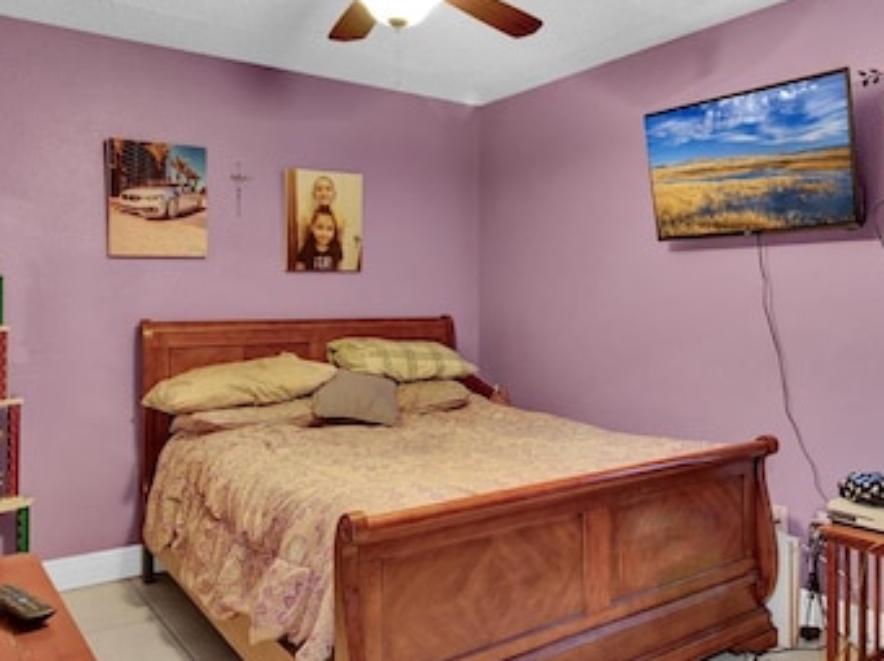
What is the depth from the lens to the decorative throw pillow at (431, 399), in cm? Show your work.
Edge pixels: (397, 400), (472, 393)
Physical size parallel to the image plane ≈ 38.0 cm
Size in the image = √((472 - 397)² + (400 - 393)²) = 75 px
Focal length ≈ 820 px
Distance = focal length × physical size / size in the image = 820 × 38.0 / 75 = 415.5 cm
